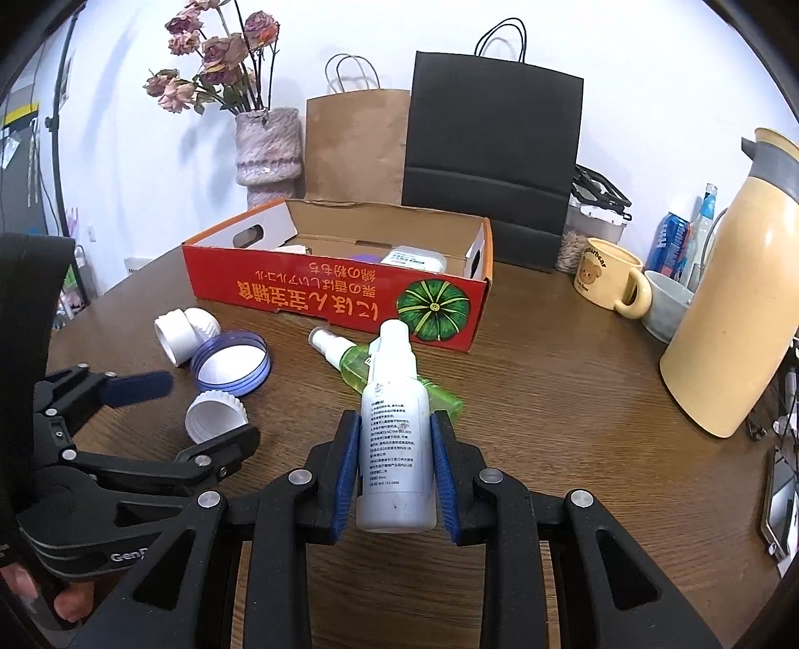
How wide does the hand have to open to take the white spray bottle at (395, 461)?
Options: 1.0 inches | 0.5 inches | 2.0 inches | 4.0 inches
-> 1.0 inches
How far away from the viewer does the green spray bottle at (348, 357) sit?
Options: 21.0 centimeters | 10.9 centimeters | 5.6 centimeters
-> 21.0 centimeters
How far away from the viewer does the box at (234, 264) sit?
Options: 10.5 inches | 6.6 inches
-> 10.5 inches
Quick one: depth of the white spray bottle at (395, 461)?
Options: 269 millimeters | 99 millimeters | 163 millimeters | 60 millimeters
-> 99 millimeters
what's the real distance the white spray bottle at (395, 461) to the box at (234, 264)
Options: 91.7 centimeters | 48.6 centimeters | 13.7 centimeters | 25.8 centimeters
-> 25.8 centimeters
